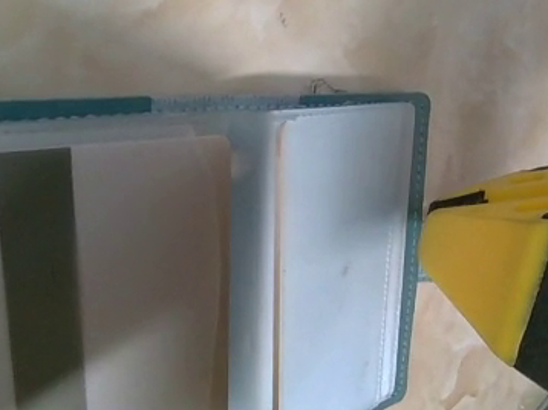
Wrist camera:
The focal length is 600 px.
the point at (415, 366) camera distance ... 22 cm
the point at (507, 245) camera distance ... 13 cm
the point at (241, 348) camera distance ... 14 cm
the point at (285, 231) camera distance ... 14 cm
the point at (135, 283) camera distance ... 12 cm
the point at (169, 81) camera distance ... 12 cm
